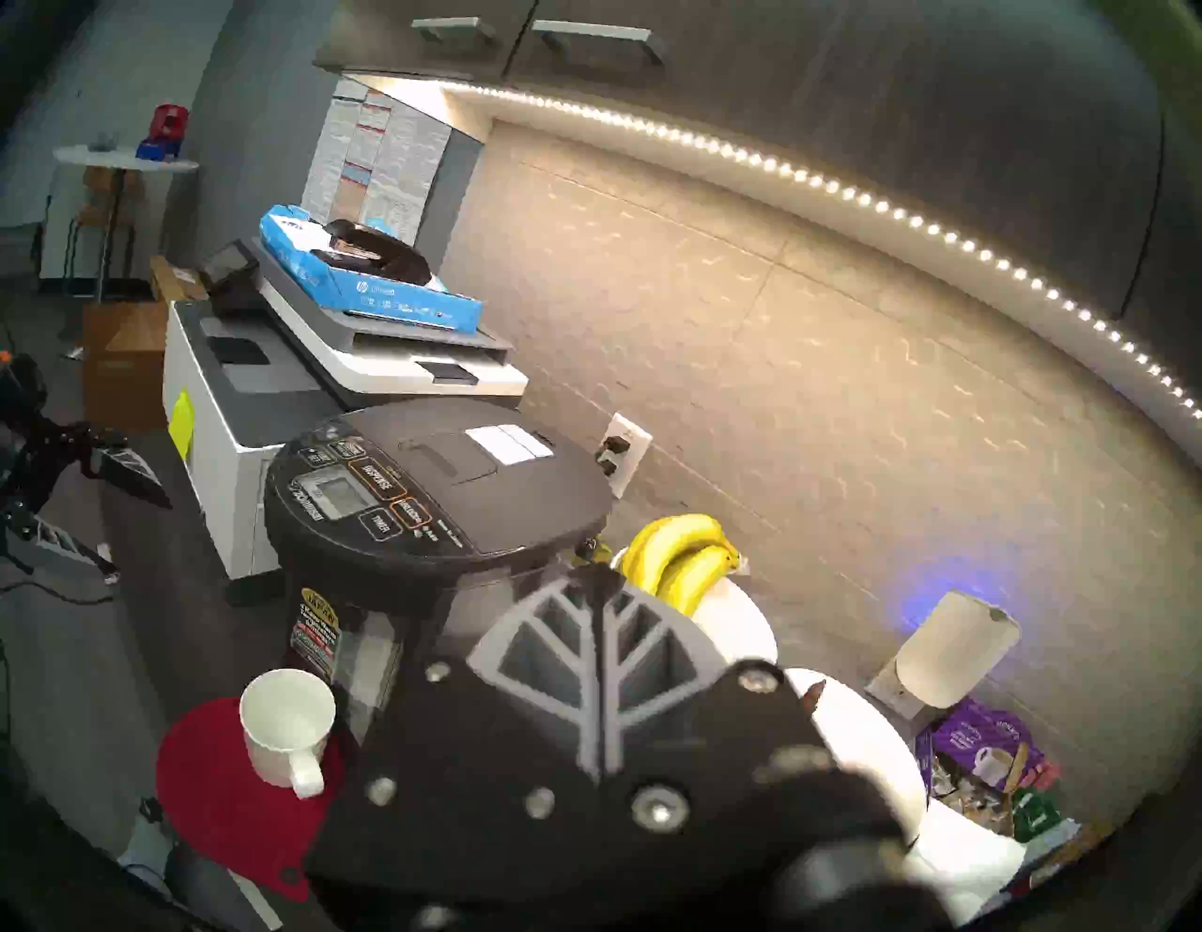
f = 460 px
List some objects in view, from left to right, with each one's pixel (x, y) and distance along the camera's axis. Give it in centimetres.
1. red round mat: [209, 790], 30.8 cm
2. white printer: [255, 375], 50.7 cm
3. white mug: [287, 716], 35.1 cm
4. blue paper package: [289, 233], 55.3 cm
5. yellow banana: [677, 535], 55.4 cm
6. yellow banana: [686, 580], 51.5 cm
7. white round table: [859, 738], 48.6 cm
8. purple snack bag: [984, 742], 45.2 cm
9. white mug: [993, 765], 44.3 cm

